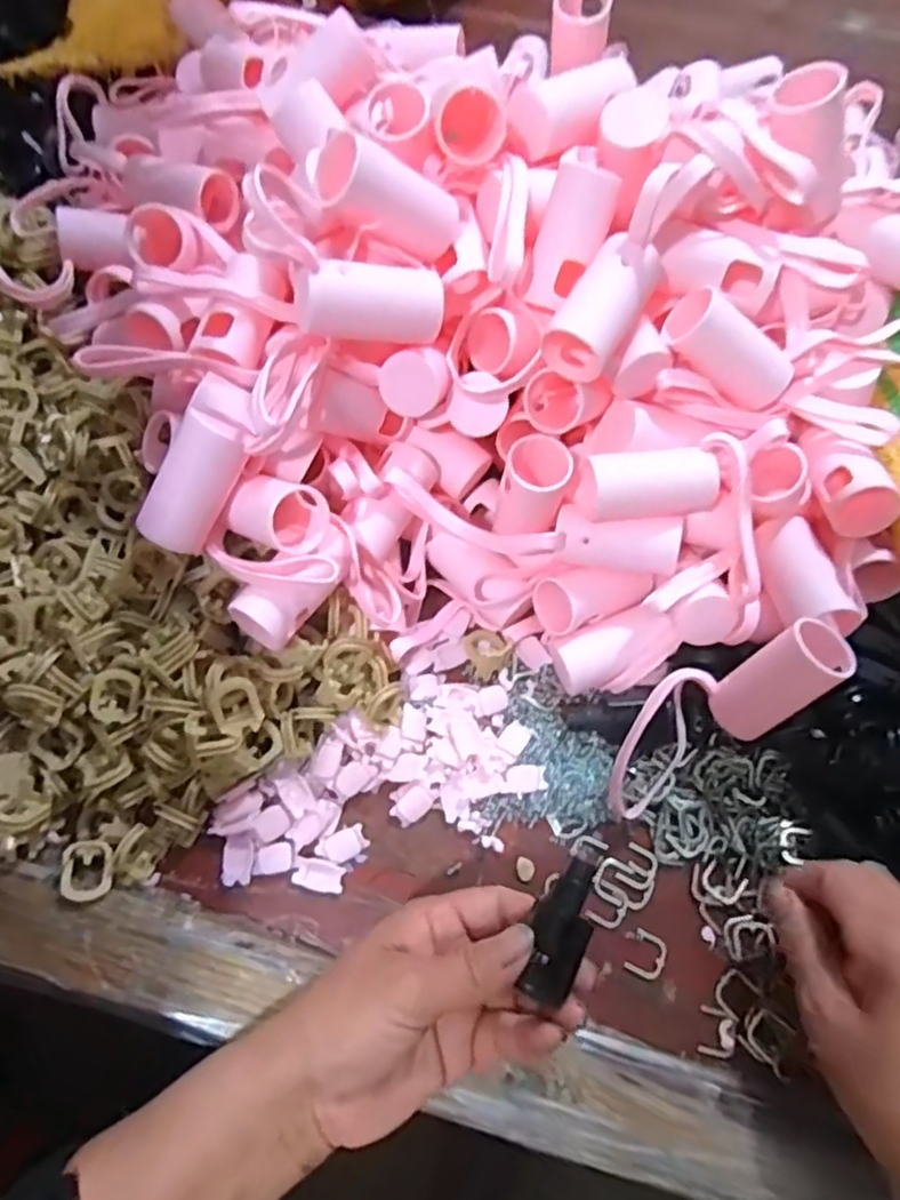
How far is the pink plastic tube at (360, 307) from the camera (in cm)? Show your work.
Opposite edges: (295, 296), (444, 308)
Actual size ≈ 6.6 cm
Size in the image = √((444 − 295)² + (308 − 296)²) = 149 px
Focal length ≈ 710 px
Distance from the camera = focal length × actual size ÷ size in the image = 710 × 6.6 ÷ 149 = 31.4 cm
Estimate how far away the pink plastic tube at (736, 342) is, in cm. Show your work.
Opposite edges: (677, 301), (779, 398)
Actual size ≈ 6.8 cm
Size in the image = √((779 − 677)² + (398 − 301)²) = 141 px
Distance from the camera = focal length × actual size ÷ size in the image = 710 × 6.8 ÷ 141 = 34.2 cm
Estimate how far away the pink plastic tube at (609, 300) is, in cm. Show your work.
Opposite edges: (651, 246), (563, 377)
Actual size ≈ 7.2 cm
Size in the image = √((651 − 563)² + (377 − 246)²) = 158 px
Distance from the camera = focal length × actual size ÷ size in the image = 710 × 7.2 ÷ 158 = 32.4 cm
